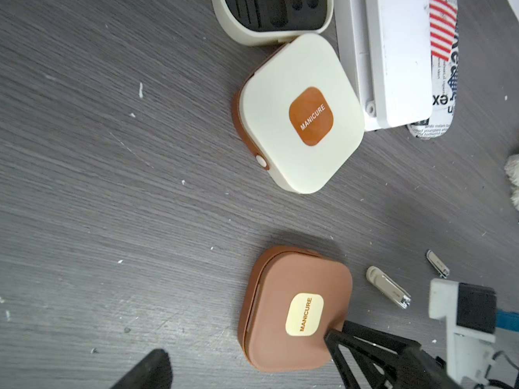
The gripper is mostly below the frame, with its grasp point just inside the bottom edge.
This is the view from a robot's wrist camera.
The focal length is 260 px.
Is the cream case at [297, 117] located on the left relative to the gripper in this image?

nope

Is the tan-brown case at [292, 273] located on the left relative to the gripper in this image?

nope

How far in front of the end effector tip, along its axis, is the cream case at [297, 117]? Use millimeters.

approx. 169 mm

